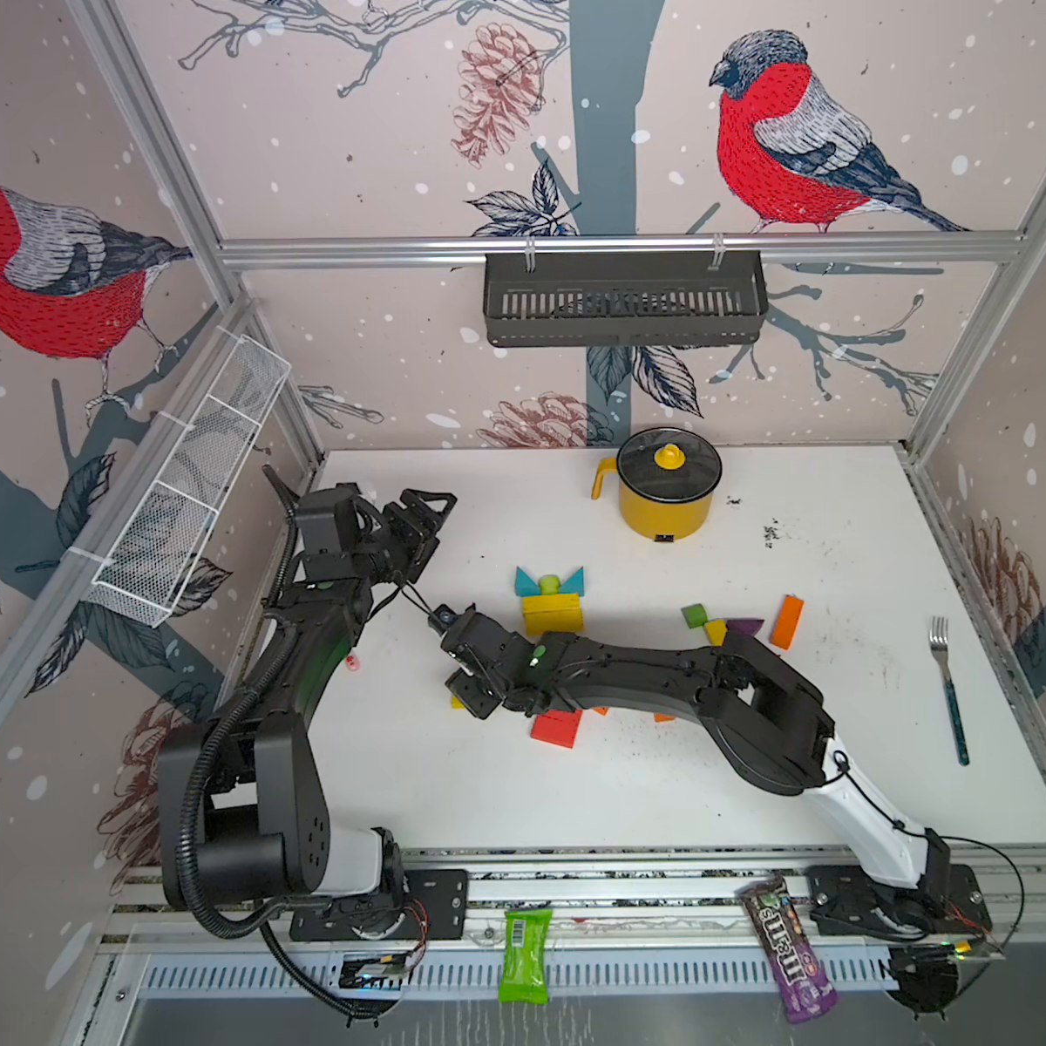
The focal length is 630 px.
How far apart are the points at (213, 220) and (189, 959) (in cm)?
95.1
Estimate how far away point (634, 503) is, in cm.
101.1
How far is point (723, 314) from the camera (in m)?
0.942
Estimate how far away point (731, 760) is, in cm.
55.6
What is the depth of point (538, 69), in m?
0.801
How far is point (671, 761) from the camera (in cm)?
85.9
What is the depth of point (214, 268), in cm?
94.2
